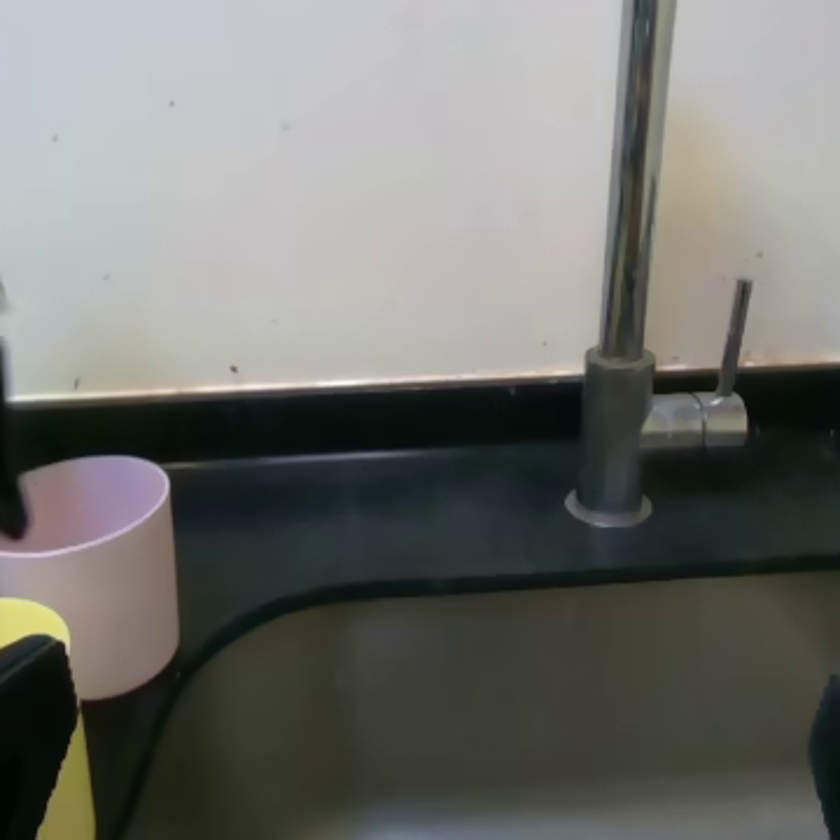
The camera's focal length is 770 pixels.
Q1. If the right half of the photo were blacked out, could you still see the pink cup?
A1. yes

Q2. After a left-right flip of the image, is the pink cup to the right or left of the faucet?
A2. right

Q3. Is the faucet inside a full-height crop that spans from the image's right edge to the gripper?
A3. yes

